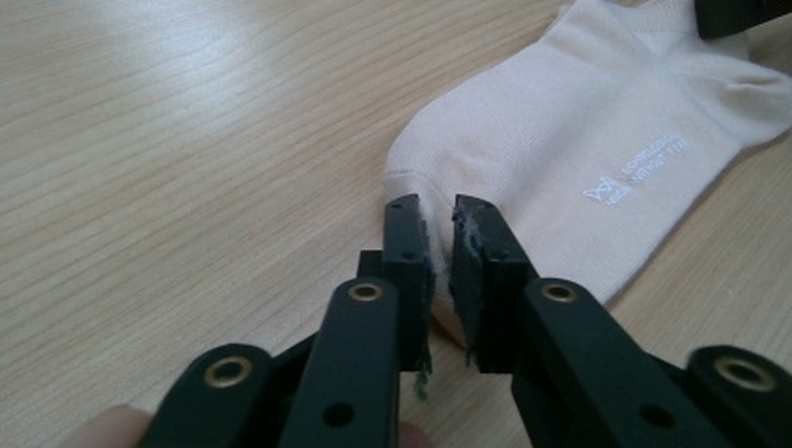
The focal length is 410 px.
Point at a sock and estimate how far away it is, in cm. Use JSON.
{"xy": [587, 135], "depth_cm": 13.8}
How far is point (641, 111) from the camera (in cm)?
14.9
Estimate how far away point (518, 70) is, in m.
0.151
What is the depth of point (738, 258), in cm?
13.0
